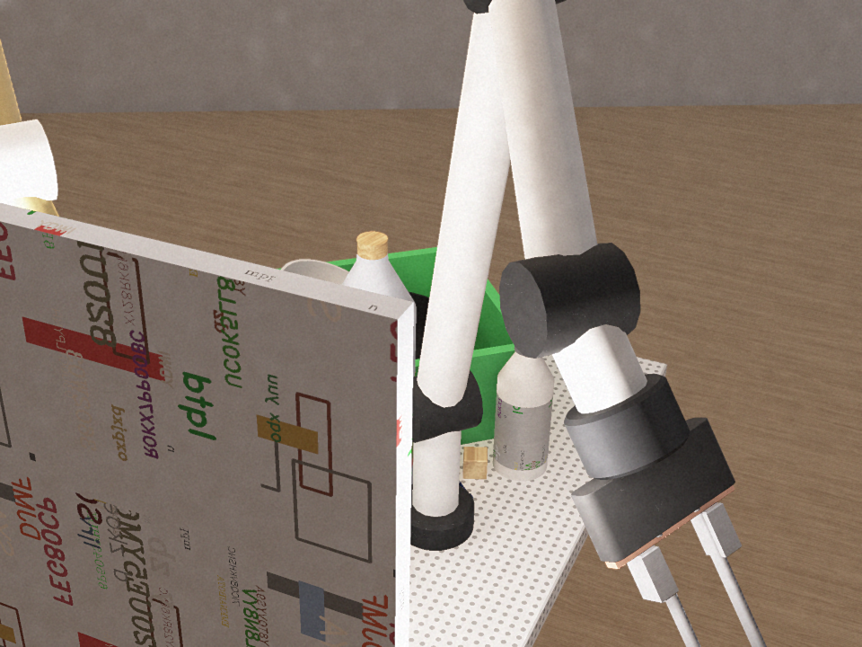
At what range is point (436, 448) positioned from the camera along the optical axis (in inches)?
48.95

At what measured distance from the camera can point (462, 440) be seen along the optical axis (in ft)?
4.759

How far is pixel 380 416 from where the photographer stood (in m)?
0.692

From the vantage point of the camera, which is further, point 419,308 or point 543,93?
point 419,308

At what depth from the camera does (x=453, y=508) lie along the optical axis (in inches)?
50.98

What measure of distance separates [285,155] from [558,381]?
274.8cm

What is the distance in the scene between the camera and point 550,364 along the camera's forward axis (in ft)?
5.258

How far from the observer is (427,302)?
5.150 feet

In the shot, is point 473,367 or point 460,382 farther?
point 473,367

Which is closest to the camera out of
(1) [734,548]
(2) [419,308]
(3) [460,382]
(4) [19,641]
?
(1) [734,548]

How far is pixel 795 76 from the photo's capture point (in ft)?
15.067

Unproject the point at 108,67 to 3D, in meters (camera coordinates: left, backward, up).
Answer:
(1.131, -4.365, 0.895)

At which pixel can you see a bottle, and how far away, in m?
(523, 418), 1.352 m

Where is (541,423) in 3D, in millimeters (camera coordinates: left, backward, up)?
(-121, -1363, -110)

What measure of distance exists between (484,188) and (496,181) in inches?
0.47

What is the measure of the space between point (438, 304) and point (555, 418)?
42.0 cm

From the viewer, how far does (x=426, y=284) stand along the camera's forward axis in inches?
63.88

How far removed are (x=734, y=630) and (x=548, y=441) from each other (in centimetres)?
113.7
